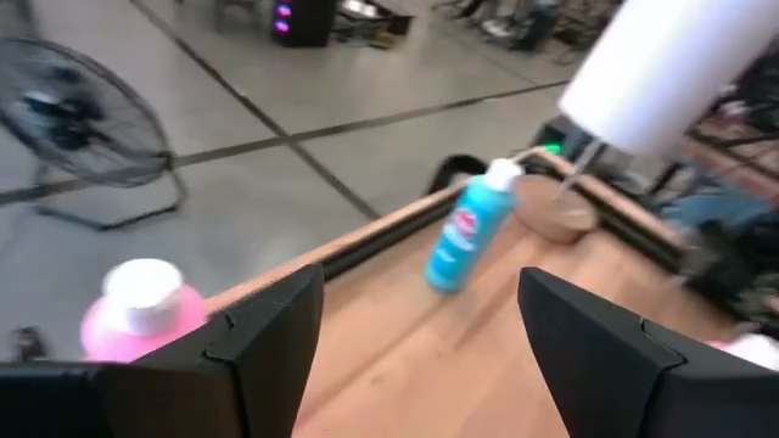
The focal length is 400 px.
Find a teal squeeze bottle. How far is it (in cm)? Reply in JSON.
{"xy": [488, 200], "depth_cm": 37.9}
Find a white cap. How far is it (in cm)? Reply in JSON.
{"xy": [144, 281], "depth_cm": 17.0}
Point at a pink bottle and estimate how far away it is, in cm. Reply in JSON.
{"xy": [147, 310], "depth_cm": 16.6}
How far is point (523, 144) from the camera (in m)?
3.214
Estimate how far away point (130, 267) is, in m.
0.174
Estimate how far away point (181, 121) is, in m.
2.026
